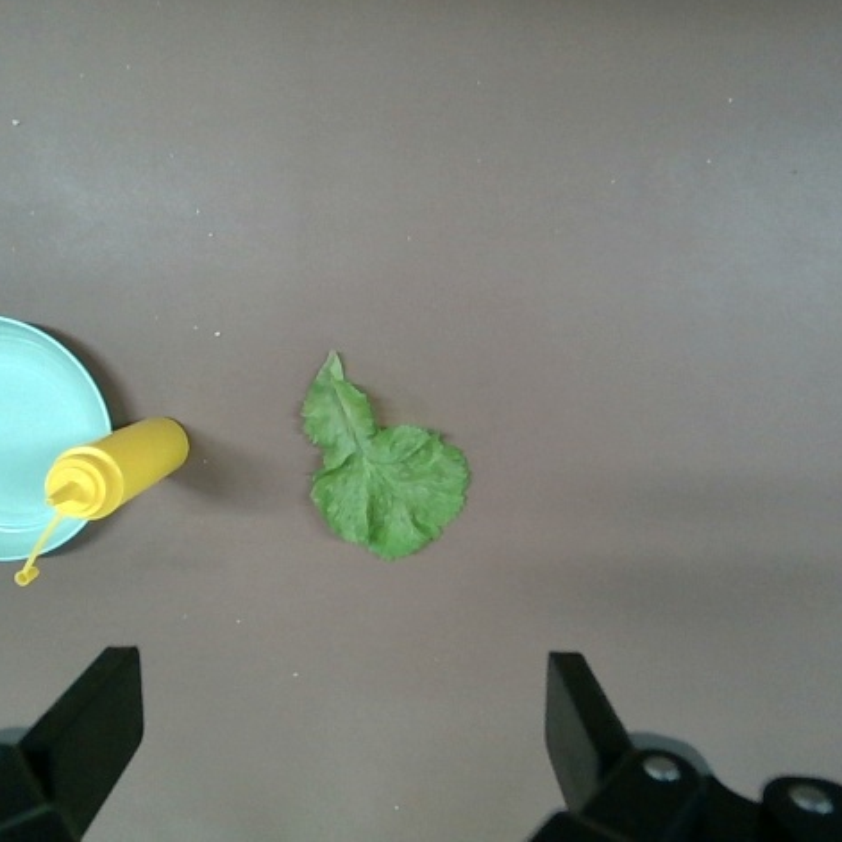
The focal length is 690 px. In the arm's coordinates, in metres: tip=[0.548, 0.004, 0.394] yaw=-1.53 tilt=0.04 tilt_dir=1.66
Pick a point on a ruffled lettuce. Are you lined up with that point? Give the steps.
Ruffled lettuce: pixel (383, 476)
Going straight down, the gripper lands at: (398, 434)
Offset right in the picture ~ -0.012 m
Offset up in the picture ~ -0.034 m
Picture right, in the arm's axes = (cos(yaw), sin(yaw)) = (cos(-1.53), sin(-1.53)) = (0.041, -0.999)
Picture up, in the arm's axes = (-sin(yaw), cos(yaw)) = (0.999, 0.041)
Move = offset right * picture right + offset up * picture up = -0.012 * (0.041, -0.999) + (-0.034) * (0.999, 0.041) = (-0.034, 0.011) m
Target = tip + move = (0.548, 0.004) + (-0.034, 0.011) = (0.514, 0.015) m
Distance to move = sqrt((-0.034)**2 + 0.011**2) = 0.036 m
Lined up (within 0.02 m)? 0.036 >= 0.02, so no
